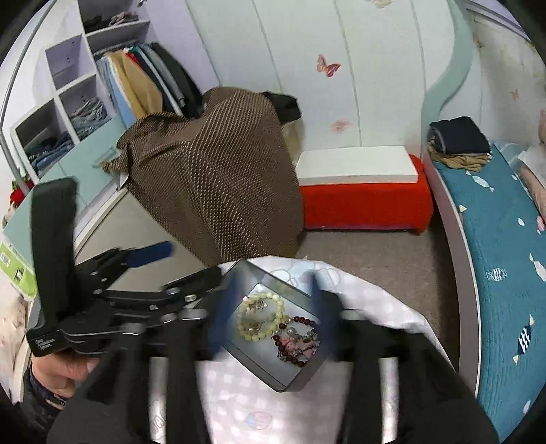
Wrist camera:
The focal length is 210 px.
Comparing the spot at pixel (242,105) with the spot at pixel (308,385), the object at greater depth is the spot at pixel (242,105).
Between the spot at pixel (231,377) and the spot at pixel (415,80), the one that comes first in depth is the spot at pixel (231,377).
The distance from the camera to the spot at pixel (124,262) is 6.3 inches.
The estimated depth of the spot at pixel (248,278) from the camera is 11.3 inches.
The spot at pixel (193,336) is at a depth of 2.6 inches.
The spot at pixel (193,336) and the spot at pixel (124,262) are 5.6 inches apart.
